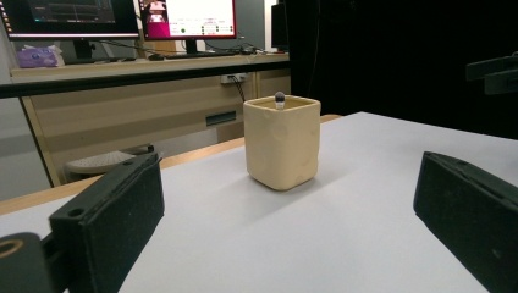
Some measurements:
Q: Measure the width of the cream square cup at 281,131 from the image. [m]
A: Roughly 0.097 meters.
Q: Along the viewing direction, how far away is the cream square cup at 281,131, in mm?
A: Roughly 308 millimeters.
